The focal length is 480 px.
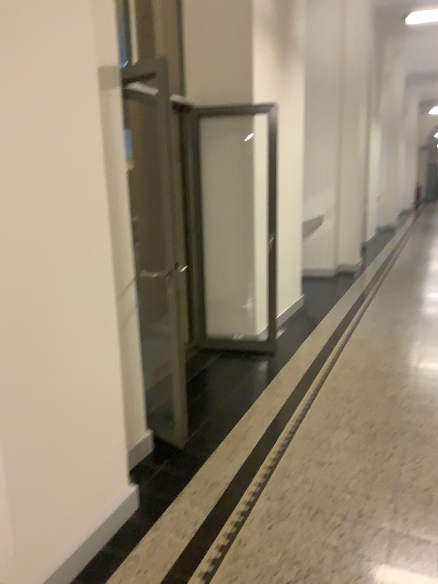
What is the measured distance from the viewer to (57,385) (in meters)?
1.83

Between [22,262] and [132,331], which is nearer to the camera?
[22,262]

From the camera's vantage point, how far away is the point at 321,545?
2059mm

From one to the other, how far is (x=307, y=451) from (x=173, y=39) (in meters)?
3.39

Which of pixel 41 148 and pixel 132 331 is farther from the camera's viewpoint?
pixel 132 331

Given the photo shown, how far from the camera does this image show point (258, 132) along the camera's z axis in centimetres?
396

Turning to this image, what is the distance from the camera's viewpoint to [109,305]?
2.06 metres

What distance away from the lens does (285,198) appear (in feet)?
14.9

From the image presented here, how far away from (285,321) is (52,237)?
342cm

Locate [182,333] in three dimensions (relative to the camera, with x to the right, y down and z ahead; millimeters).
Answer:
(-201, 268, 2734)

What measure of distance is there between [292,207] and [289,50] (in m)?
1.41

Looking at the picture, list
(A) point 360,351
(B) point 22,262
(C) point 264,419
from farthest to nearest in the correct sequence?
(A) point 360,351 > (C) point 264,419 > (B) point 22,262

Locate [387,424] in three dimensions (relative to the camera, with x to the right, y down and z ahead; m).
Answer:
(1.09, 0.89, 3.11)

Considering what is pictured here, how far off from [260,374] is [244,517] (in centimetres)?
172

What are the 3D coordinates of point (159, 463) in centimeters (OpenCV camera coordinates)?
(-33, 100, 272)

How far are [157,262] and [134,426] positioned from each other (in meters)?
0.89

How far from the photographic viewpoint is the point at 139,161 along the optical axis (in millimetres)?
2855

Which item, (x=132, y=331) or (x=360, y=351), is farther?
(x=360, y=351)

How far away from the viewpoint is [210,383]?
375cm

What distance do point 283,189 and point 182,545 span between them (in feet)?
10.6

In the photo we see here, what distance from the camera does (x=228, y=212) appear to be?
169 inches

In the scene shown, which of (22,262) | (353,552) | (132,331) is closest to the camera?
(22,262)

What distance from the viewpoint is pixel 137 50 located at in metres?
3.96
